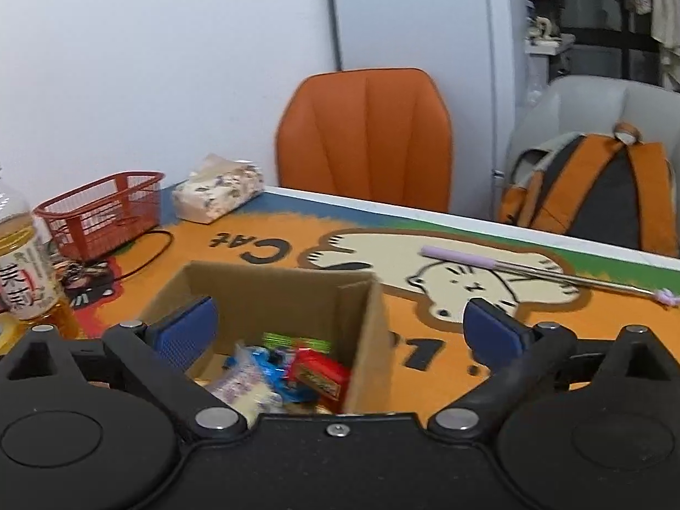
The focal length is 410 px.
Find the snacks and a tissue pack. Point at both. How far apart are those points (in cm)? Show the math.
Snacks: at (283, 370), depth ≈ 28.0 cm
Tissue pack: at (220, 197), depth ≈ 62.4 cm
Offset in the image plane ≈ 19.4 cm
Depth offset = 62.4 − 28.0 = 34.4 cm
Distance = √(offset in the image plane² + depth offset²) = √(19.4² + 34.4²) = 39.5 cm
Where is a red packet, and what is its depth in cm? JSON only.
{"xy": [318, 375], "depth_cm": 25.6}
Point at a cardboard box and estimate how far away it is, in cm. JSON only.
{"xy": [272, 290], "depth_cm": 29.2}
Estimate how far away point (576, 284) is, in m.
0.38
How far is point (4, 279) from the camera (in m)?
0.27
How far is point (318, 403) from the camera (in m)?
0.26
